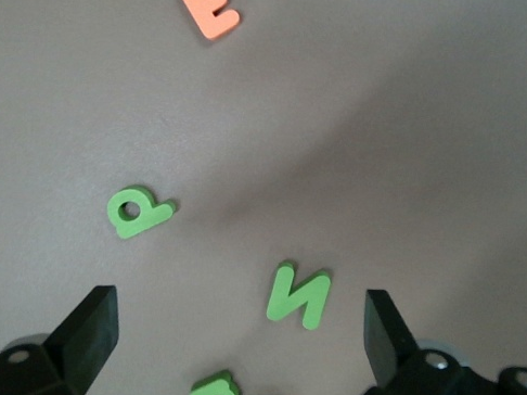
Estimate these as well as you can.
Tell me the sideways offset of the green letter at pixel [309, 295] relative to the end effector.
3.3 cm right
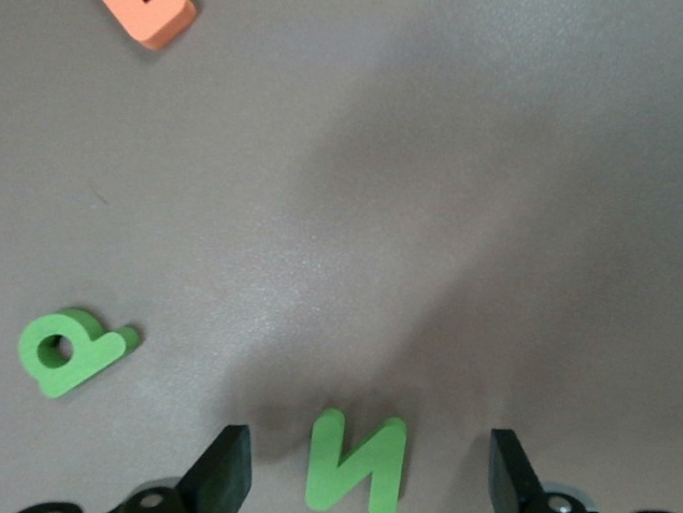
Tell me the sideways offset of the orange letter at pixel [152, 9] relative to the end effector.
6.3 cm left
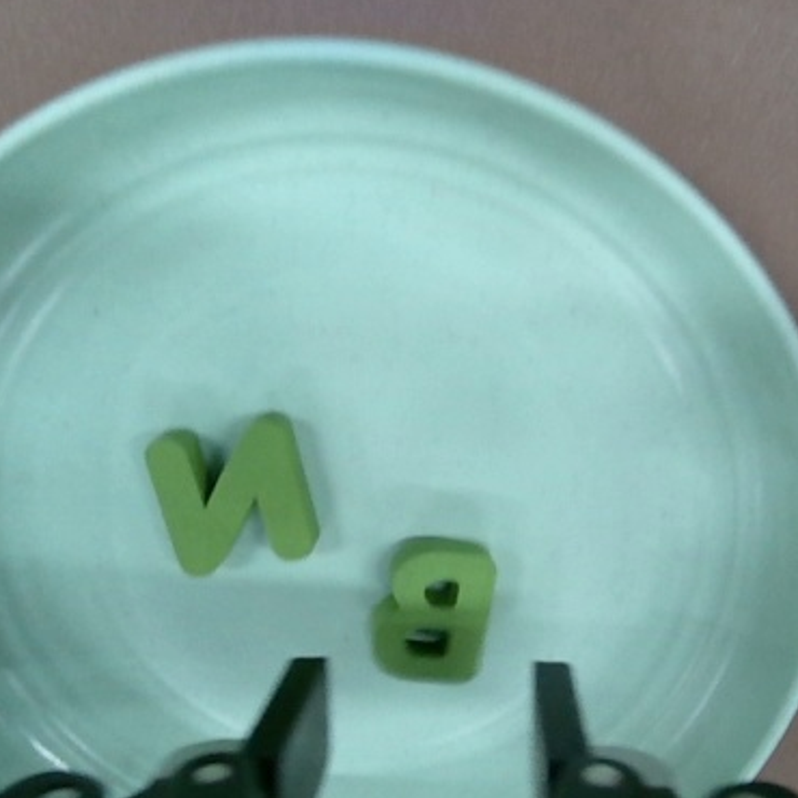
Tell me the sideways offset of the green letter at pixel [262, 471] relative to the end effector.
3.4 cm left
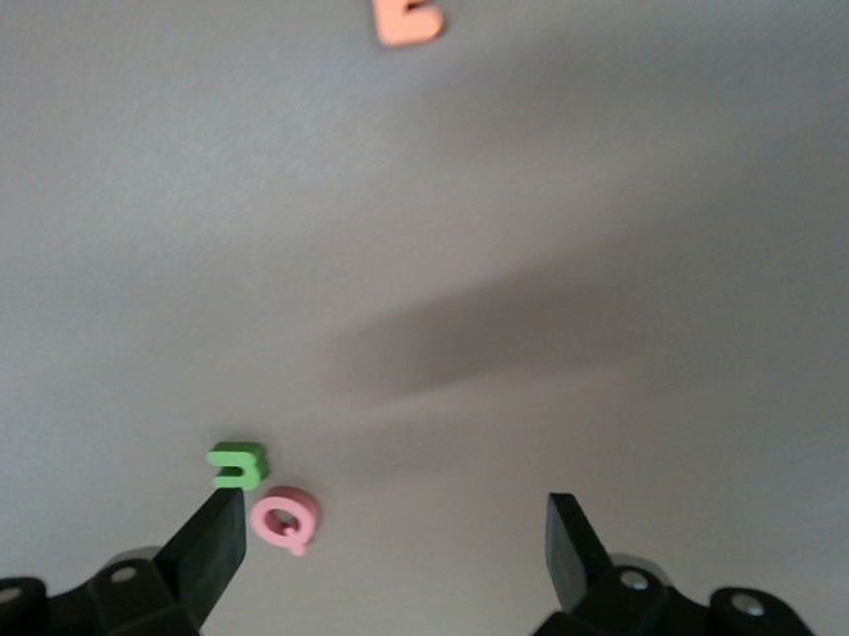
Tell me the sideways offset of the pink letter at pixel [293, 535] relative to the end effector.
5.9 cm left
